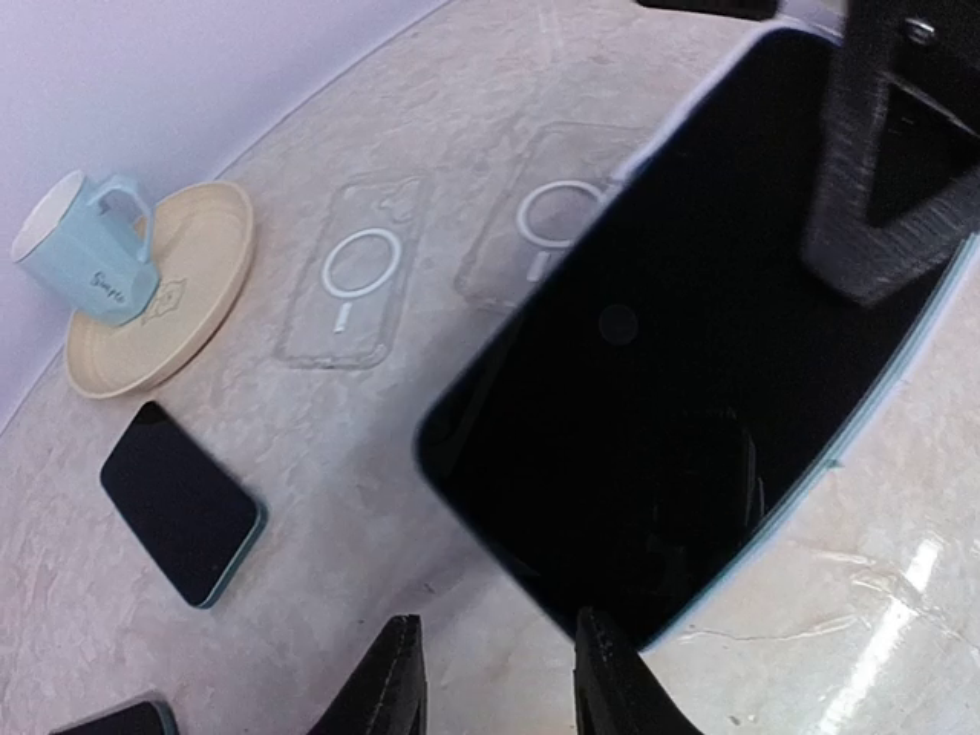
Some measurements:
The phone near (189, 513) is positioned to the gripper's left.
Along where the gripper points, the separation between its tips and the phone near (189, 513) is 14 cm.
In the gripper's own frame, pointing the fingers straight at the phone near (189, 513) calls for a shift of 17 cm left and 10 cm down.
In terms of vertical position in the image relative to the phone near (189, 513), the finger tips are further down.
